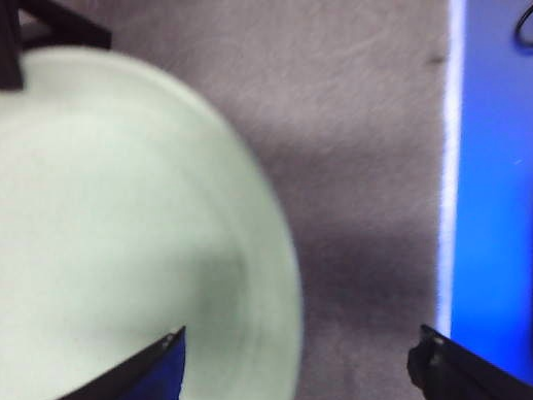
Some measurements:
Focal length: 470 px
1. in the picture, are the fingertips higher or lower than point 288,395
higher
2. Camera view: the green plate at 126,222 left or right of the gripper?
left
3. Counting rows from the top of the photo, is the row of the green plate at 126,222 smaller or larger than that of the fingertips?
smaller
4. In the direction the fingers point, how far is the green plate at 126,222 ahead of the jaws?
80 millimetres
